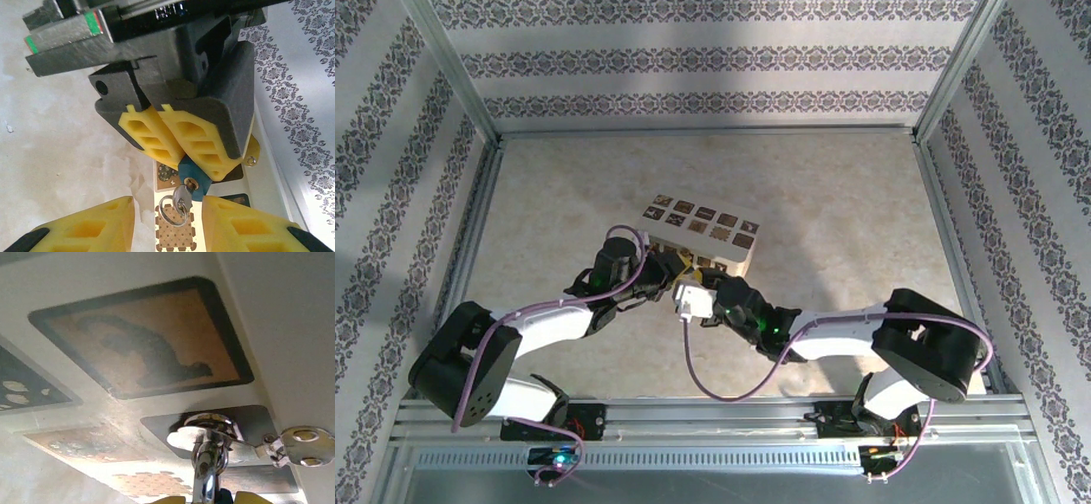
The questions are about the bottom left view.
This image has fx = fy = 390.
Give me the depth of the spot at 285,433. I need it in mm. 83 millimetres
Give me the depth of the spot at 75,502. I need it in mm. 207 millimetres
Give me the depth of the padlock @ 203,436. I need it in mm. 86 millimetres
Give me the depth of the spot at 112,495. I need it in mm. 233 millimetres
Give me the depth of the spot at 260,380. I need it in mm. 71 millimetres
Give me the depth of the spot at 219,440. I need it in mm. 86 millimetres
